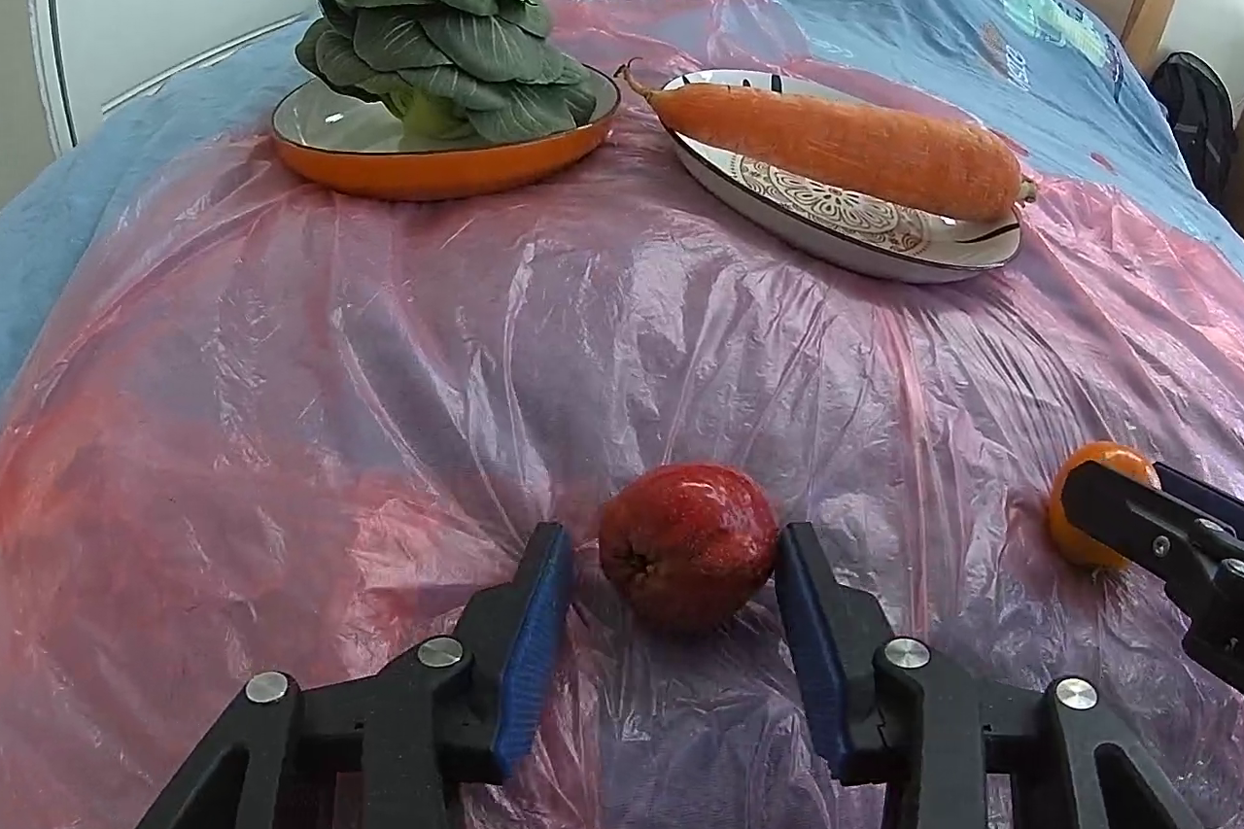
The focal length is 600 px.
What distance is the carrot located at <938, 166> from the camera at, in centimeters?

About 23.7 cm from the camera.

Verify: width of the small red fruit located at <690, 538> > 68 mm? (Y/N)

N.

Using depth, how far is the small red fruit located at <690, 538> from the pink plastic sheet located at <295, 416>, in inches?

3.6 in

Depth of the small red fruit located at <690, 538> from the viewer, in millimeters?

It's 104 mm away.

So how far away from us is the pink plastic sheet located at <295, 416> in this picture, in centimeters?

Its depth is about 11.5 cm.

